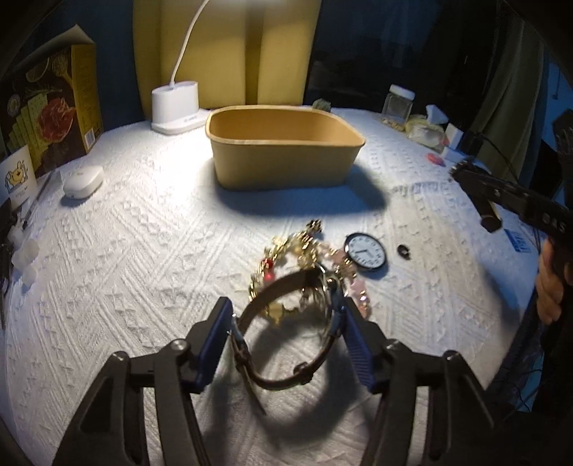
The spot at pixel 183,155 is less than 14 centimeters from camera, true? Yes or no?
no
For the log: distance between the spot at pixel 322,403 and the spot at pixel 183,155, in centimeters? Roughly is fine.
around 30 centimeters
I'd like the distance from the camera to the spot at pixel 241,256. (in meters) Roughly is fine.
around 0.16 meters
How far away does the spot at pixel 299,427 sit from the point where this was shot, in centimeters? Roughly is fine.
around 9 centimeters
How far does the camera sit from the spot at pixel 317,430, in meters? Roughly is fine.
around 0.09 meters
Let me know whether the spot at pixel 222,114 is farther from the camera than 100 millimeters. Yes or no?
yes
